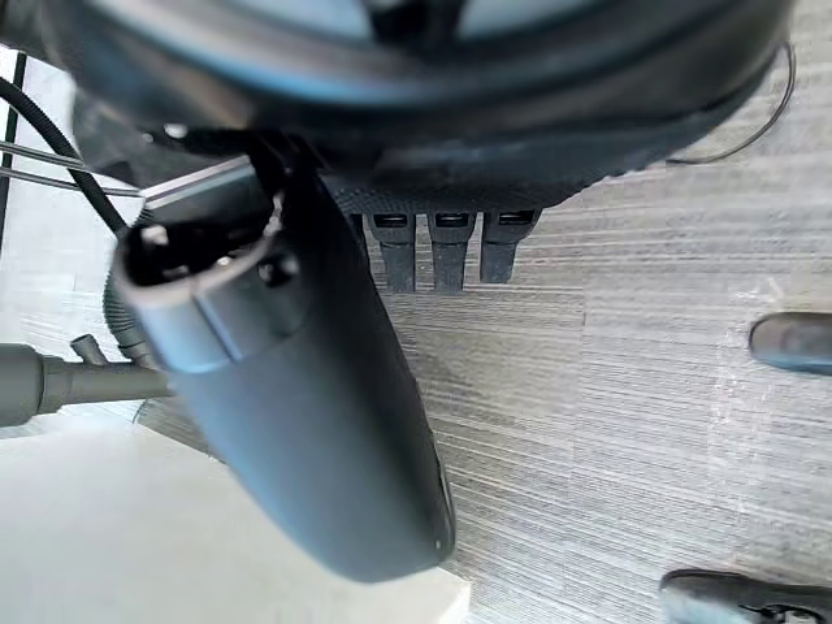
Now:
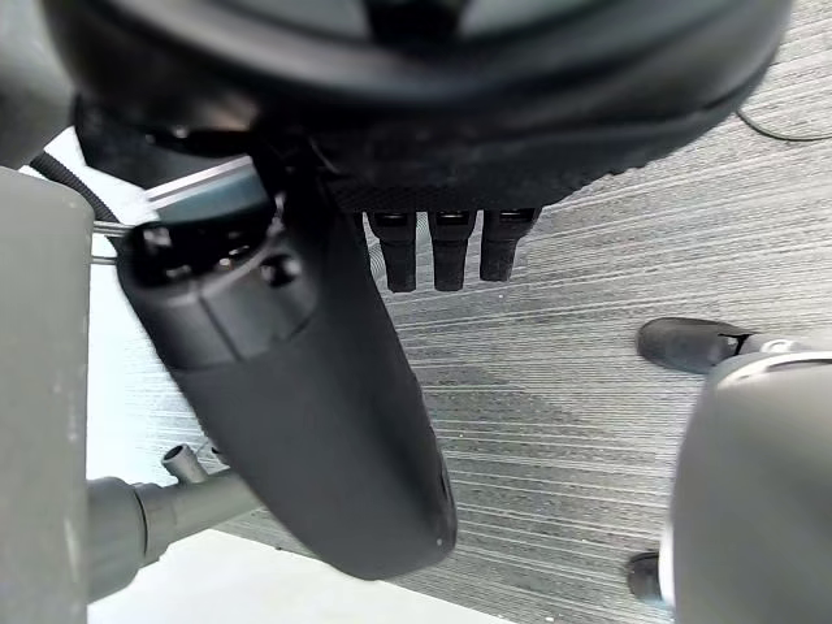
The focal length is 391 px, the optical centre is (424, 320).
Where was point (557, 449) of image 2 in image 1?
[443, 405]
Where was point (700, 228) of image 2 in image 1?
[583, 229]
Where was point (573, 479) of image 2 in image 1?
[451, 432]
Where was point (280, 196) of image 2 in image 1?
on the gripper
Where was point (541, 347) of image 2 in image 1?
[445, 316]
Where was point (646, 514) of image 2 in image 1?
[500, 468]
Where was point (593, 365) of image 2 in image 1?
[482, 338]
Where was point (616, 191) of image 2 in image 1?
hidden
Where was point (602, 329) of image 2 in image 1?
[494, 307]
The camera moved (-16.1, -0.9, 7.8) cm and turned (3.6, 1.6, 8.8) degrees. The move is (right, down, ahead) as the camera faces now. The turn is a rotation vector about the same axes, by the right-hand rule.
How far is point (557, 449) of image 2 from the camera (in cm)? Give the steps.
Match in image 1: (443, 405)
Lens distortion: small
With the camera's turn undone = (443, 405) rotated by (-3.6, -1.6, -8.8) degrees = (447, 428)
Shift in x = 447 - 557 = -110 px
Pixels from centre = 447 - 424 = 23 px
Depth = (focal length * move right - pixels from centre * move ahead) / shift = (391 * (-16.1) - 23 * 7.8) / (-110) = (-6295.1 - 179.4) / (-110) = -6474.5 / (-110) = 58.9 cm
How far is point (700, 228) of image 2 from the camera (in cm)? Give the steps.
Match in image 1: (583, 229)
Lens distortion: small
With the camera's turn undone = (583, 229) rotated by (-3.6, -1.6, -8.8) degrees = (555, 234)
Shift in x = 555 - 700 = -145 px
Pixels from centre = 555 - 424 = 131 px
Depth = (focal length * move right - pixels from centre * move ahead) / shift = (391 * (-16.1) - 131 * 7.8) / (-145) = (-6295.1 - 1021.8) / (-145) = -7316.9 / (-145) = 50.5 cm
